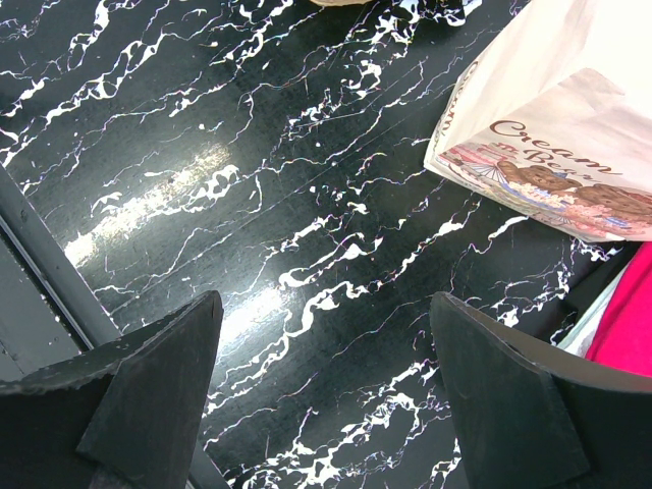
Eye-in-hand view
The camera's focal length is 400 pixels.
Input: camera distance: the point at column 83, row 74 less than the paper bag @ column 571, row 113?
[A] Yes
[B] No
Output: [B] No
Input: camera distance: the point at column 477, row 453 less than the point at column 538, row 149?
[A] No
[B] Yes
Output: [B] Yes
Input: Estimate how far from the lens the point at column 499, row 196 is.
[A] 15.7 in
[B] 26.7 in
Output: [A] 15.7 in
